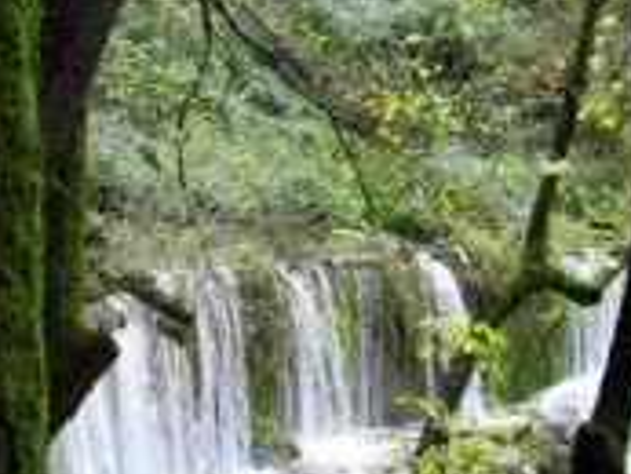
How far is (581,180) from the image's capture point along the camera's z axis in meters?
16.7

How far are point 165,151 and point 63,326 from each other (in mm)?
12585

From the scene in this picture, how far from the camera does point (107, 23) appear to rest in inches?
183

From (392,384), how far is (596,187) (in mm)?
4067

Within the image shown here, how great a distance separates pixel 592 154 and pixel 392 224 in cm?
277

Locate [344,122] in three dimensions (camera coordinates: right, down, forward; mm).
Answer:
(109, -435, 6522)

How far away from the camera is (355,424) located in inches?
638

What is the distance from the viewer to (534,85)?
11.4 meters

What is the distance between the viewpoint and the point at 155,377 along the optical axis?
552 inches

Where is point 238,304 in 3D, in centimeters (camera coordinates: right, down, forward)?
(-68, 60, 1512)

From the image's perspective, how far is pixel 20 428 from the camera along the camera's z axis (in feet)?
9.06

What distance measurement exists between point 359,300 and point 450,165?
1579mm

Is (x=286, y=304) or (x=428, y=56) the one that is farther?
(x=428, y=56)

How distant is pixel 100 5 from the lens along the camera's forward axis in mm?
4534

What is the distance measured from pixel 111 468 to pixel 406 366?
13.0ft

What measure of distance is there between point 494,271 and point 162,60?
13.2 ft

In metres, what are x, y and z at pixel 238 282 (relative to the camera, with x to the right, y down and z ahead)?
(-0.69, 0.41, 15.26)

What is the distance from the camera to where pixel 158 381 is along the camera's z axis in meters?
14.1

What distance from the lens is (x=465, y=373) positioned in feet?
29.9
